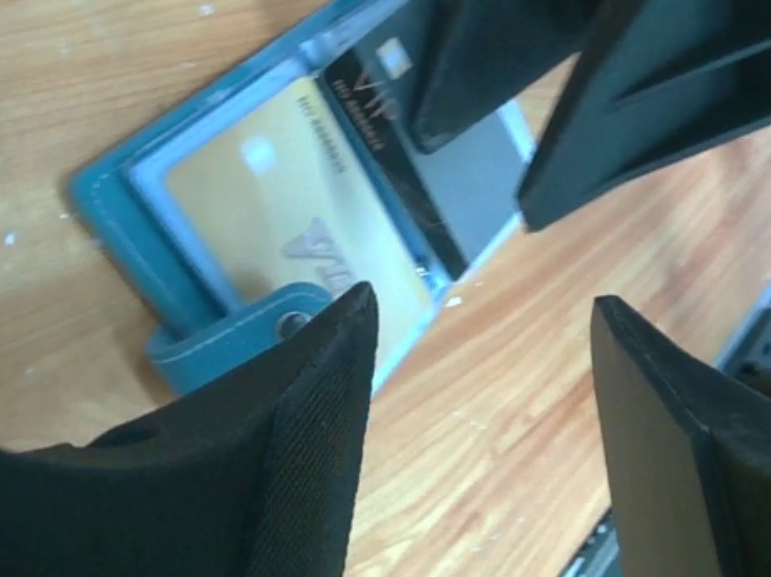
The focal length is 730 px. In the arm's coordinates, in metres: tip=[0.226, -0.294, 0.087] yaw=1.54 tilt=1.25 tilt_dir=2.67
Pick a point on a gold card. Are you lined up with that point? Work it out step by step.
Gold card: at (267, 196)
Spot straight below the gripper: (275, 305)
Gap right in the image ≈ -0.006 m
Gap up in the image ≈ 0.028 m
Image right, in the arm's axes = (cos(yaw), sin(yaw)) = (cos(1.54), sin(1.54)) = (0.031, 1.000)
Image up, in the arm's axes = (-sin(yaw), cos(yaw)) = (-1.000, 0.031)
Move = gap right × image right + gap up × image up = -0.006 × (0.031, 1.000) + 0.028 × (-1.000, 0.031) = (-0.028, -0.005) m
New position = tip + move = (0.226, -0.294) + (-0.028, -0.005) = (0.198, -0.299) m
Length of the move = √((-0.028)² + (-0.005)²) = 0.028 m
Lined up (within 0.02 m)? 0.028 ≥ 0.02, so no
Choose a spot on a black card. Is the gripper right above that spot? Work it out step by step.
Black card: at (387, 122)
Spot straight below the gripper: (275, 305)
Gap right in the image ≈ 0.033 m
Gap up in the image ≈ 0.057 m
Image right, in the arm's axes = (cos(yaw), sin(yaw)) = (cos(1.54), sin(1.54)) = (0.031, 1.000)
Image up, in the arm's axes = (-sin(yaw), cos(yaw)) = (-1.000, 0.031)
Move = gap right × image right + gap up × image up = 0.033 × (0.031, 1.000) + 0.057 × (-1.000, 0.031) = (-0.056, 0.035) m
New position = tip + move = (0.226, -0.294) + (-0.056, 0.035) = (0.170, -0.259) m
Length of the move = √((-0.056)² + 0.035²) = 0.066 m
Lined up (within 0.02 m)? 0.066 ≥ 0.02, so no
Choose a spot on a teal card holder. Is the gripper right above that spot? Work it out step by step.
Teal card holder: at (107, 215)
Spot straight below the gripper: (275, 305)
Gap right in the image ≈ -0.045 m
Gap up in the image ≈ 0.019 m
Image right, in the arm's axes = (cos(yaw), sin(yaw)) = (cos(1.54), sin(1.54)) = (0.031, 1.000)
Image up, in the arm's axes = (-sin(yaw), cos(yaw)) = (-1.000, 0.031)
Move = gap right × image right + gap up × image up = -0.045 × (0.031, 1.000) + 0.019 × (-1.000, 0.031) = (-0.020, -0.044) m
New position = tip + move = (0.226, -0.294) + (-0.020, -0.044) = (0.206, -0.338) m
Length of the move = √((-0.020)² + (-0.044)²) = 0.048 m
Lined up (within 0.02 m)? 0.048 ≥ 0.02, so no
